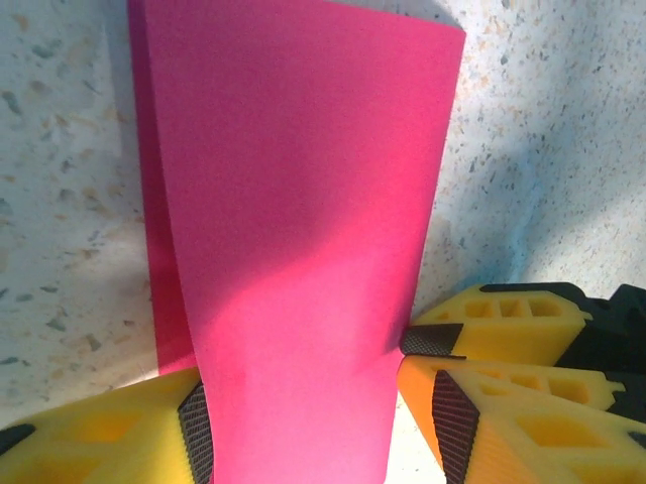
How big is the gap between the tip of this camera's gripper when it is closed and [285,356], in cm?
2.9

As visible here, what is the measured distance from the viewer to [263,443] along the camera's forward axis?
5.01 inches

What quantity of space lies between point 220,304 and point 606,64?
197 millimetres

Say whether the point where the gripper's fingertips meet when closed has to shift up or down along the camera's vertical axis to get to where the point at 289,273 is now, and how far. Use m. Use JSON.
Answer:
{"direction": "up", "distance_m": 0.025}

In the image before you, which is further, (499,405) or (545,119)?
(545,119)

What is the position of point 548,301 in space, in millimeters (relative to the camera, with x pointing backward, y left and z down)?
(-150, -87, 23)

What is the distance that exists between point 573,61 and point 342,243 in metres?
0.129

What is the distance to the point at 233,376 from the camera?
0.357 feet

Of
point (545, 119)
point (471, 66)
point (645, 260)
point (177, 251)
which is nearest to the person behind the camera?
point (177, 251)

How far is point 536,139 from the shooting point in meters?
0.164

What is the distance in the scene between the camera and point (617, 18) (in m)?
0.167

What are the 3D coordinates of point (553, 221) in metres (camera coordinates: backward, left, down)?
(-0.206, -0.122, -0.011)

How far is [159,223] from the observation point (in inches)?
3.32

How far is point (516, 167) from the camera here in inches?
6.42

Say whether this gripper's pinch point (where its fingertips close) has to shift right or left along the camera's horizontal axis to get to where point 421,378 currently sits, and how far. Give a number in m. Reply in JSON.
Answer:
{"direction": "right", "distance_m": 0.033}

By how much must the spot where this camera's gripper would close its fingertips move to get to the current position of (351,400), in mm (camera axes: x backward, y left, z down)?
(-59, -10, 28)

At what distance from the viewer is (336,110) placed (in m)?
0.099

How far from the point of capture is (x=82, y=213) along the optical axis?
7.5 centimetres

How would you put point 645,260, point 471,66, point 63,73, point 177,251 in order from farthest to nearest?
point 645,260
point 471,66
point 177,251
point 63,73

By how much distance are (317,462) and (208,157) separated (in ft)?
0.417

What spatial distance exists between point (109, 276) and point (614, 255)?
0.341 meters

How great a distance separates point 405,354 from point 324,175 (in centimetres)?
9.0

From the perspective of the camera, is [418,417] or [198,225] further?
[418,417]

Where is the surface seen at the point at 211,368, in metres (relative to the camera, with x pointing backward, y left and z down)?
(-0.102, 0.029, 0.033)

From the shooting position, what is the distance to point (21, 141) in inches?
2.59

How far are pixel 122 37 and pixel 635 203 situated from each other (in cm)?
33.3

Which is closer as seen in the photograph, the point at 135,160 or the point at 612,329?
the point at 135,160
